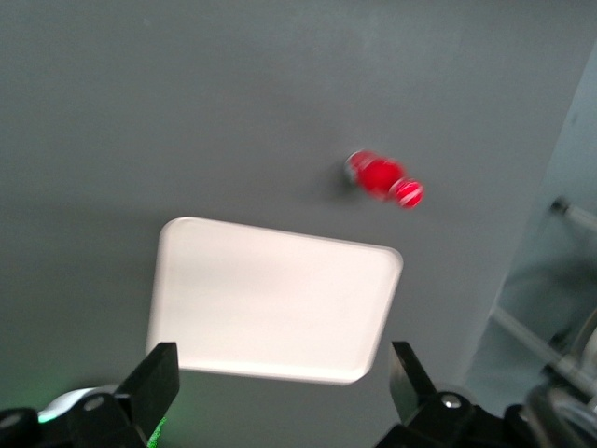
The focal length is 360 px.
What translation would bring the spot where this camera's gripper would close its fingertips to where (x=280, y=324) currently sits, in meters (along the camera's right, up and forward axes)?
(-0.028, -0.113, 0.444)

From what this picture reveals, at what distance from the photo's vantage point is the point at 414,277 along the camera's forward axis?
610 mm

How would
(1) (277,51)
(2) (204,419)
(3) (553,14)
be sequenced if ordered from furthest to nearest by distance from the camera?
(2) (204,419)
(3) (553,14)
(1) (277,51)

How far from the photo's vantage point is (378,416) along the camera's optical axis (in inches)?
27.22

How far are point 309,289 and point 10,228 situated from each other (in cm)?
43.8

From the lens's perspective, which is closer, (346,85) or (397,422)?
(346,85)

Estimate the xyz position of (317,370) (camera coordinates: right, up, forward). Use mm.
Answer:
(26, -259, 637)

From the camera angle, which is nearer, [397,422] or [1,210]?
[1,210]

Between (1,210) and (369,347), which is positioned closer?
(1,210)

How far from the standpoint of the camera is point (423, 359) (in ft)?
2.179

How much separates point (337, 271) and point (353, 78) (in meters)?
0.292

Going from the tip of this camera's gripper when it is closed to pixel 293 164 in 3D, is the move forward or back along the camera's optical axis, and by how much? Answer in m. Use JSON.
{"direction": "forward", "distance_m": 0.369}

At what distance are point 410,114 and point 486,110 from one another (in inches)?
4.74

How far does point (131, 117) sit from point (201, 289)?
26.9 cm

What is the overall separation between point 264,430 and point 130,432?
664 millimetres

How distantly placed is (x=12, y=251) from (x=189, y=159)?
0.285 m

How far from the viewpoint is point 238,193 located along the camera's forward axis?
0.525m

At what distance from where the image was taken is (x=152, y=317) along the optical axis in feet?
1.849

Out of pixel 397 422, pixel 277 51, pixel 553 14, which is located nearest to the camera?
pixel 277 51

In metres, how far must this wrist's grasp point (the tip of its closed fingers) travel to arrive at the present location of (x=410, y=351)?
0.057

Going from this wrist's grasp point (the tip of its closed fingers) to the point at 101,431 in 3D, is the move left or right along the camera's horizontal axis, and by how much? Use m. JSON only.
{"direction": "left", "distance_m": 0.038}

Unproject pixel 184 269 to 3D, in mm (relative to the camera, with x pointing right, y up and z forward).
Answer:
(-181, -68, 547)

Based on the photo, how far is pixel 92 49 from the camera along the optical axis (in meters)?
0.445

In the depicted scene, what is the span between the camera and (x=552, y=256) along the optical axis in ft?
5.494

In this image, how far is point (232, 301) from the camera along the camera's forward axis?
57.5cm

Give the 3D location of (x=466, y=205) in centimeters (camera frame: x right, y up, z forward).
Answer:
(26.8, 3.1, 58.4)

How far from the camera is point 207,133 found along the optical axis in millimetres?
494
